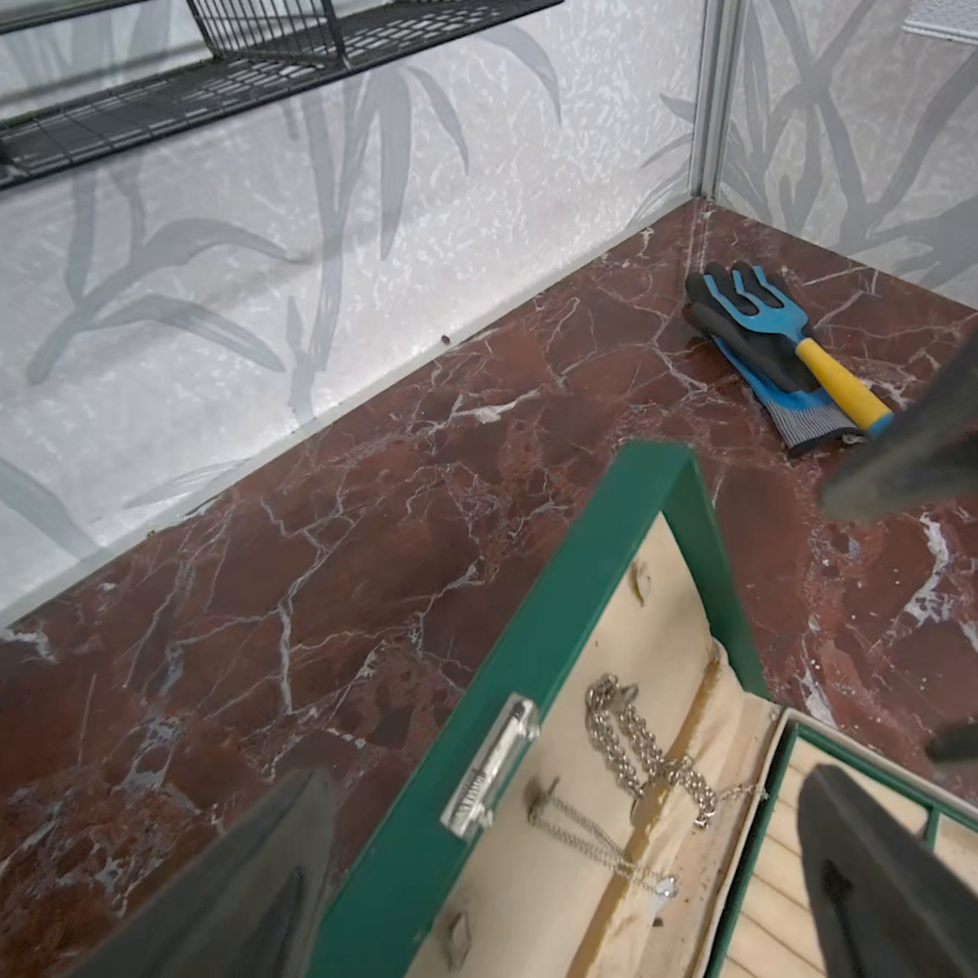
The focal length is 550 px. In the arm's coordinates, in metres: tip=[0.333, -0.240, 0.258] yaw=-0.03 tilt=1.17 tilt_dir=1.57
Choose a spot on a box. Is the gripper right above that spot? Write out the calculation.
Box: pixel (447, 887)
Where the gripper would land: (591, 895)
Offset right in the image ≈ -0.030 m
Offset up in the image ≈ -0.008 m
Image right, in the arm's axes = (cos(yaw), sin(yaw)) = (cos(-0.03), sin(-0.03)) = (1.000, -0.030)
Image up, in the arm's axes = (-sin(yaw), cos(yaw)) = (0.030, 1.000)
Move = offset right · image right + offset up · image up = -0.030 · (1.000, -0.030) + (-0.008) · (0.030, 1.000) = (-0.030, -0.007) m
New position = tip + move = (0.333, -0.240) + (-0.030, -0.007) = (0.303, -0.247) m
Distance to move = √((-0.030)² + (-0.007)²) = 0.031 m
Lined up (within 0.02 m)? 0.031 ≥ 0.02, so no
